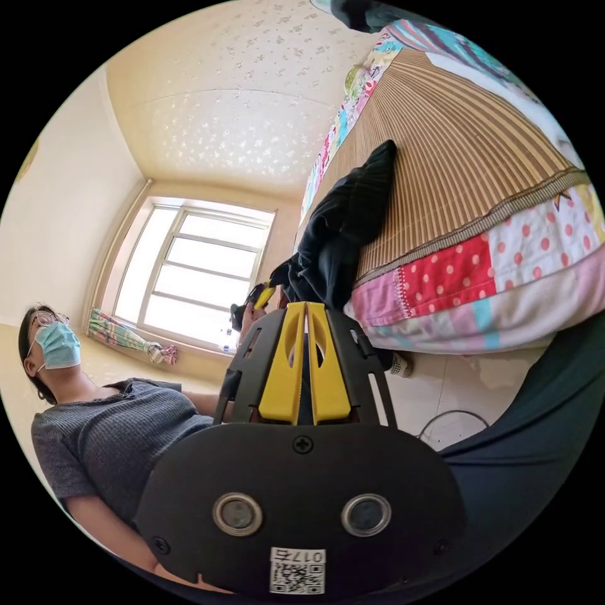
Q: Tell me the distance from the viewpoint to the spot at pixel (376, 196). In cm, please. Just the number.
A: 23.3
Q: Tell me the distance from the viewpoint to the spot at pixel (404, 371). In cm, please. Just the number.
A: 74.6
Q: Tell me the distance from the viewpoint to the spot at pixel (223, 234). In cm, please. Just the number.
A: 201.3
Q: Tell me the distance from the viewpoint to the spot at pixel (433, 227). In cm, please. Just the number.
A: 15.0
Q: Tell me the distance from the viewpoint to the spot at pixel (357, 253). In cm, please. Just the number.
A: 29.2
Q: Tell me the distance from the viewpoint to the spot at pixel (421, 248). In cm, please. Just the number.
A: 16.4
